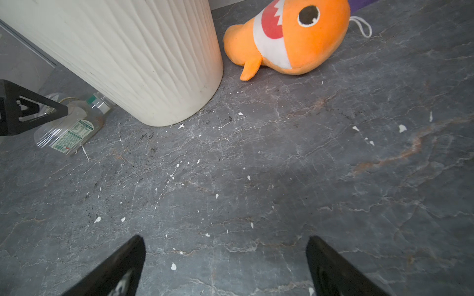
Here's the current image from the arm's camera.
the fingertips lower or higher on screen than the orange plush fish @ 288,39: lower
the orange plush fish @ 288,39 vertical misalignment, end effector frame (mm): 108 up
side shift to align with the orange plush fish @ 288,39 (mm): 83 to the right
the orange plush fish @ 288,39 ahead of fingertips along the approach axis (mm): 185
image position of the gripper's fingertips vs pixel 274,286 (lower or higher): higher
